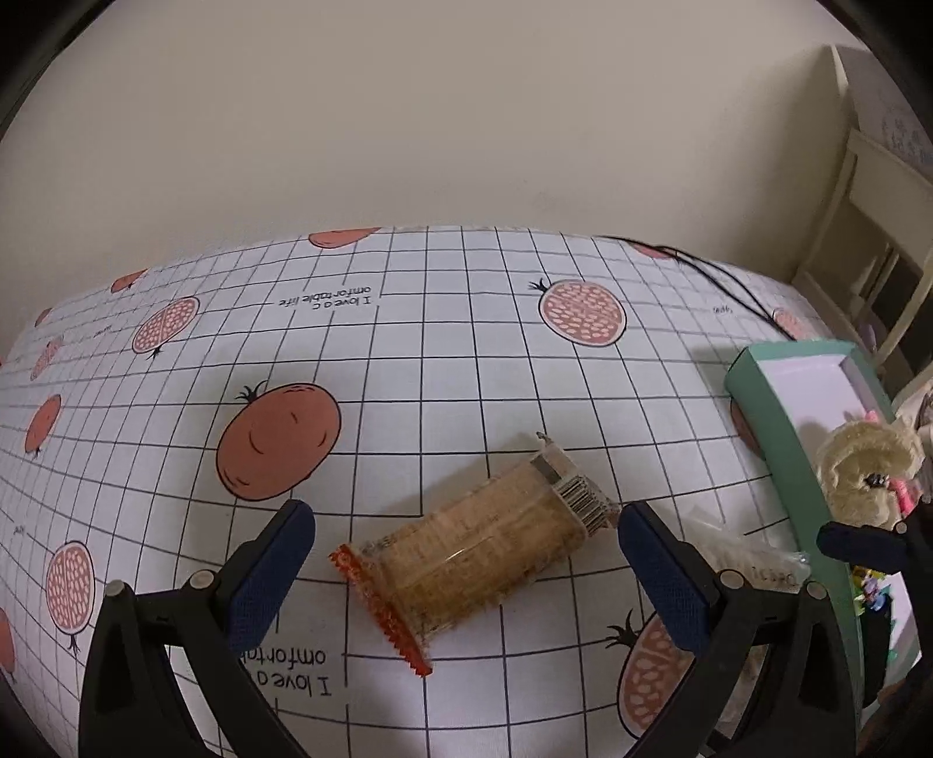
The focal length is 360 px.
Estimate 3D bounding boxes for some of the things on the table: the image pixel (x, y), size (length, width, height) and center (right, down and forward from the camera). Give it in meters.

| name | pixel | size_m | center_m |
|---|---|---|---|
| wrapped snack bar | [424, 578] | [0.089, 0.050, 0.026] | [0.003, 0.059, 0.116] |

